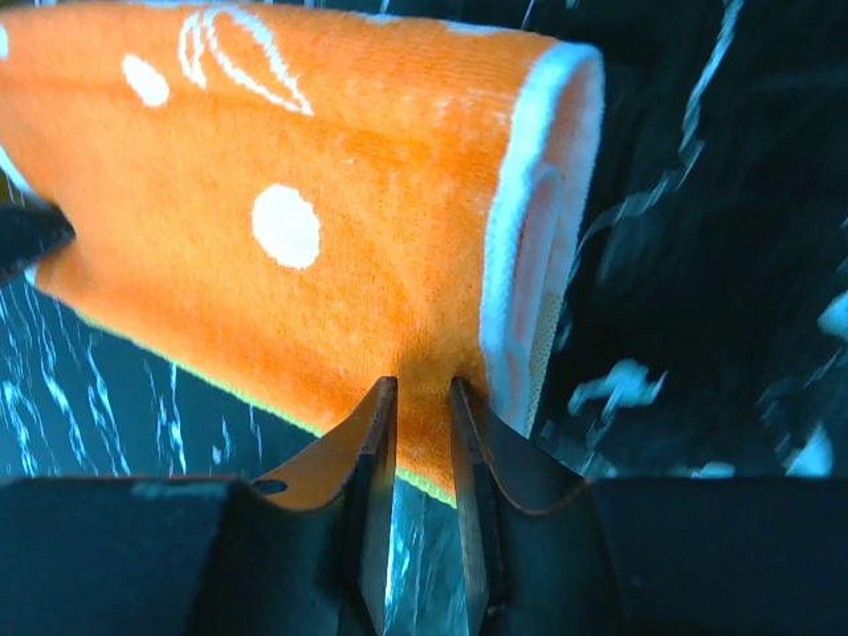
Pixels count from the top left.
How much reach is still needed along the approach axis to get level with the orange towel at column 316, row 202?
The orange towel: 1.5 in.
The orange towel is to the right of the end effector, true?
nope
